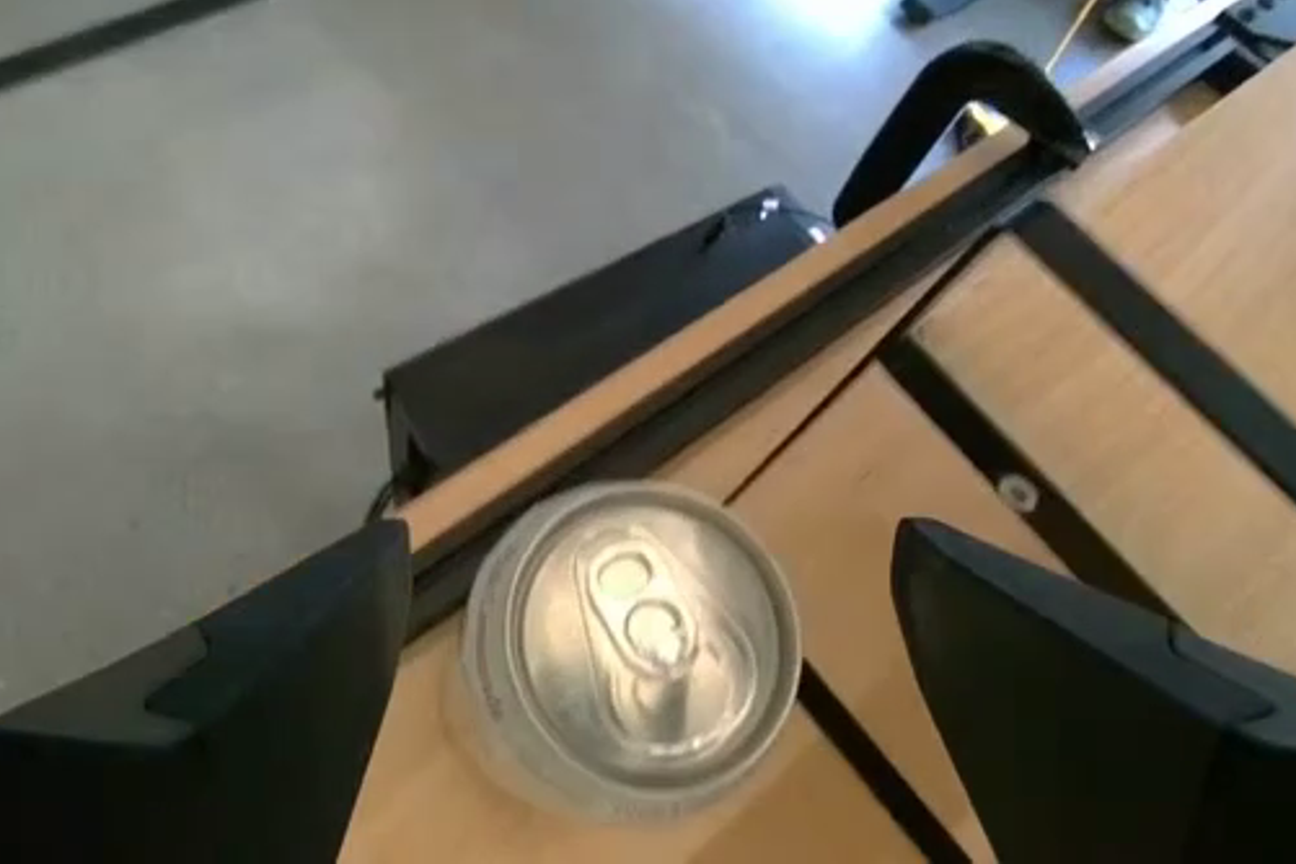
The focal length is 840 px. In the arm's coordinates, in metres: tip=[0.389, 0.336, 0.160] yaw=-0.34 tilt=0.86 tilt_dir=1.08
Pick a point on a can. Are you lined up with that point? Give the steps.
Can: at (632, 637)
Spot straight below the gripper: (588, 627)
Offset right in the picture: about 0.008 m
Offset up in the picture: about -0.001 m
Picture right, in the arm's axes = (cos(yaw), sin(yaw)) = (cos(-0.34), sin(-0.34)) = (0.943, -0.333)
Picture up, in the arm's axes = (-sin(yaw), cos(yaw)) = (0.333, 0.943)
Move = offset right * picture right + offset up * picture up = 0.008 * (0.943, -0.333) + (-0.001) * (0.333, 0.943) = (0.007, -0.004) m
New position = tip + move = (0.389, 0.336) + (0.007, -0.004) = (0.396, 0.332) m
Distance to move = sqrt(0.007^2 + (-0.004)^2) = 0.008 m
Lined up (within 0.02 m)? 0.008 < 0.02, so yes
